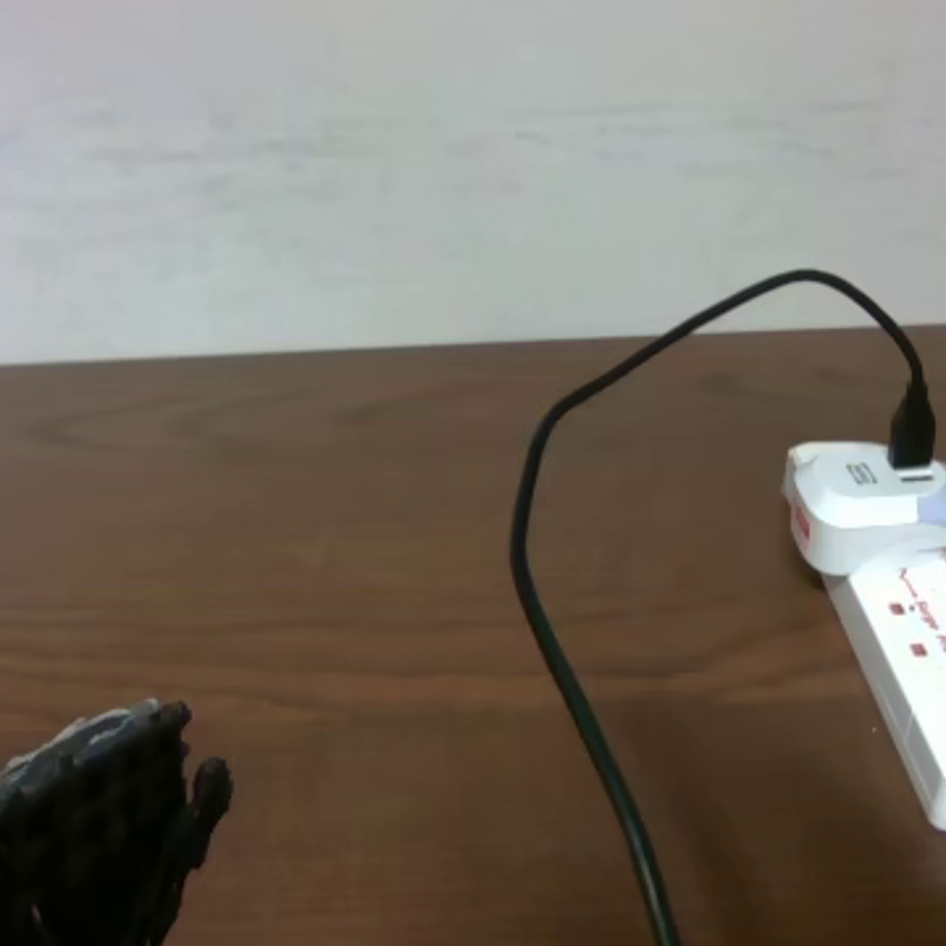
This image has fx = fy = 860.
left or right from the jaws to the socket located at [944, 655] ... right
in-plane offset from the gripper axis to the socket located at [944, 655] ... 0.125 meters to the right and 0.115 meters down
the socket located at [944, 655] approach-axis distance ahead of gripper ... 0.177 meters
